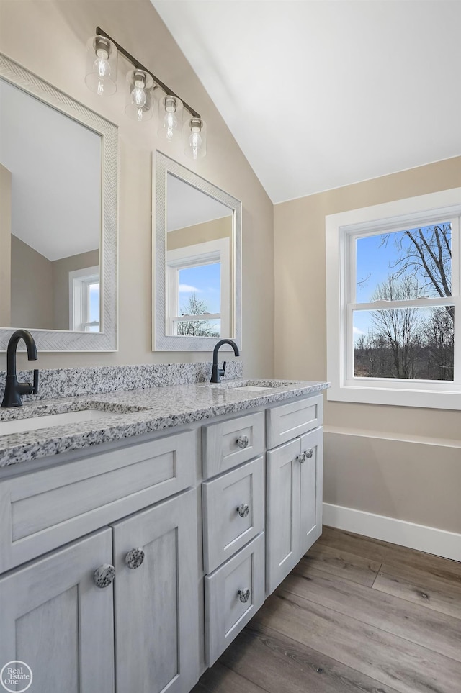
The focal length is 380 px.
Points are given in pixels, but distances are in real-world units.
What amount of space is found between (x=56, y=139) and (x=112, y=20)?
2.23 ft

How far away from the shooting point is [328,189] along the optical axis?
2.50 metres

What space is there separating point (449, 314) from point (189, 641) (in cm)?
210

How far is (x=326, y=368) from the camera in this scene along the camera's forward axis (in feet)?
8.22

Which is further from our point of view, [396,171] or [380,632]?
[396,171]

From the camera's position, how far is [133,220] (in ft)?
5.53

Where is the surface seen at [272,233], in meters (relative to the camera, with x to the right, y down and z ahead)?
(0.31, -0.82, 2.74)

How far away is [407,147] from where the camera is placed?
214 centimetres

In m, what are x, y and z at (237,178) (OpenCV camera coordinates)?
(0.04, -1.06, 2.37)

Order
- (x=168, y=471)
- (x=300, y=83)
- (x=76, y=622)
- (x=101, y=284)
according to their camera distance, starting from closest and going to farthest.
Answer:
(x=76, y=622)
(x=168, y=471)
(x=101, y=284)
(x=300, y=83)

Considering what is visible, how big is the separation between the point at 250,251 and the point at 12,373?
1.70 metres

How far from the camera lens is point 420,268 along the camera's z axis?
7.63ft

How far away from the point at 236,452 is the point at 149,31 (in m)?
1.95

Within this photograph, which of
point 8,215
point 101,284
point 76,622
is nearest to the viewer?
point 76,622

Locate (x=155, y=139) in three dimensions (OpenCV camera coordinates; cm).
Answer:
(-36, -98, 179)

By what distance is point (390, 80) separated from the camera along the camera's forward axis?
1876 mm

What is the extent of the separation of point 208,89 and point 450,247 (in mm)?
1672

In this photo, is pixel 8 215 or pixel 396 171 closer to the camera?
pixel 8 215

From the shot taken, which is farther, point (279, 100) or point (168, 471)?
point (279, 100)

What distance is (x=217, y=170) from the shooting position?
2201 mm

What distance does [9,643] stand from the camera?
0.66 metres

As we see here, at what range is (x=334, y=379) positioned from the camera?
8.11 ft

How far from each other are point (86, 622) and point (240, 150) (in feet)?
8.06
